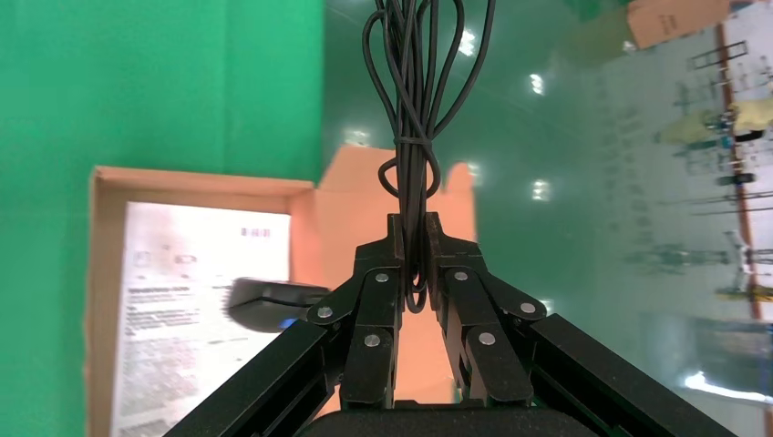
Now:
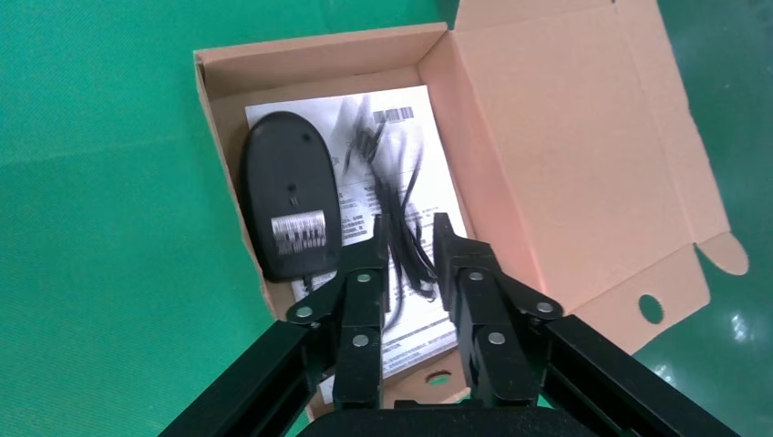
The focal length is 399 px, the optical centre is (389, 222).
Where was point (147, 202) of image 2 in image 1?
[2, 265]
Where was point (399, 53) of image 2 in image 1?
[272, 191]
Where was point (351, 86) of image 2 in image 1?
[227, 203]
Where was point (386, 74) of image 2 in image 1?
[260, 199]
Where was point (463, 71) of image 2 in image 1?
[313, 221]
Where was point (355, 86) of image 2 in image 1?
[231, 203]
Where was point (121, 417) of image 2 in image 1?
out of view
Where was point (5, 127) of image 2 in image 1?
out of view
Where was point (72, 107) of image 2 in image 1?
out of view
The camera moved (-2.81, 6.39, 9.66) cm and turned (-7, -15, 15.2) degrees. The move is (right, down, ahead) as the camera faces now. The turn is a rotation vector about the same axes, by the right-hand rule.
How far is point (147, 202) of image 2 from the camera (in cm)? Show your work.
Same point in image 1: (2, 265)
Lens distortion: small
Corrected for the turn = (2, 265) rotated by (7, 15, -15.2) degrees = (183, 282)
Parallax in y = 282 - 202 = 80 px
Pixels from centre = 282 - 222 = 60 px
Depth = (focal length * move down - pixels from centre * move ahead) / parallax = (399 * 6.39 - 60 * 9.66) / 80 = (2549.61 - 579.6) / 80 = 1970.01 / 80 = 24.6 cm
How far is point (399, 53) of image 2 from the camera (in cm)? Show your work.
Same point in image 1: (272, 191)
Lens distortion: small
Corrected for the turn = (272, 191) rotated by (7, 15, -15.2) degrees = (368, 161)
Parallax in y = 161 - 53 = 108 px
Pixels from centre = 161 - 222 = -61 px
Depth = (focal length * move down - pixels from centre * move ahead) / parallax = (399 * 6.39 - (-61) * 9.66) / 108 = (2549.61 - (-589.26)) / 108 = 3138.87 / 108 = 29.1 cm
